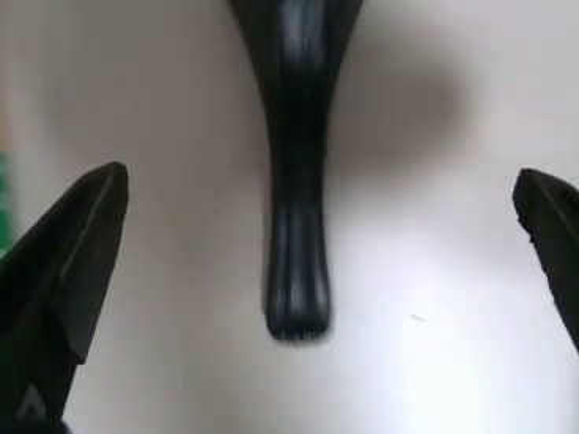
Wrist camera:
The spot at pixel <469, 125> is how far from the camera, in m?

0.170 meters or so.

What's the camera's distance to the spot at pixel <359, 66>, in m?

It's about 0.161 meters away.

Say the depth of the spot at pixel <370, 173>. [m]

Approximately 0.171 meters.

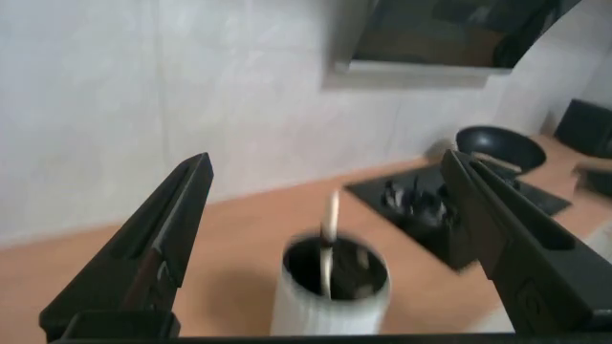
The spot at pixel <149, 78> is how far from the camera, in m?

0.659 meters or so.

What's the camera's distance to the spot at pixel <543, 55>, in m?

It's about 1.408 meters away.

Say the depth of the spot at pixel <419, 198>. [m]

Approximately 1.017 meters.

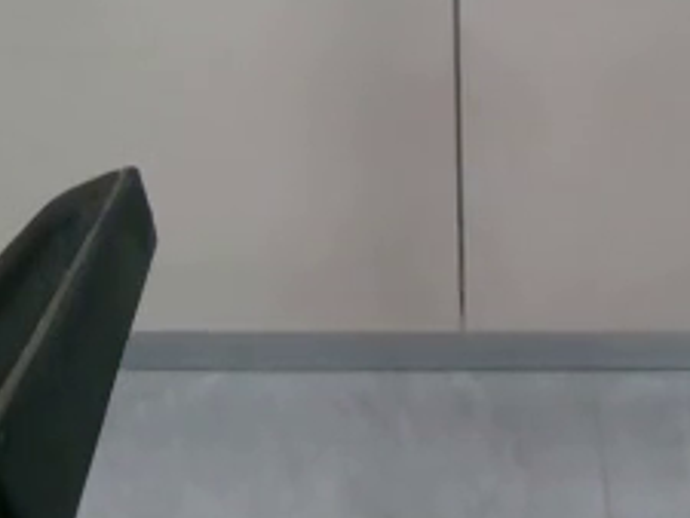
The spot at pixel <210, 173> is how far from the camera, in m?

0.771 meters or so.

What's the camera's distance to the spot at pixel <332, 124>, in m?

It's about 0.732 meters away.

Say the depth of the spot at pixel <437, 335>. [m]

Approximately 0.946 meters.

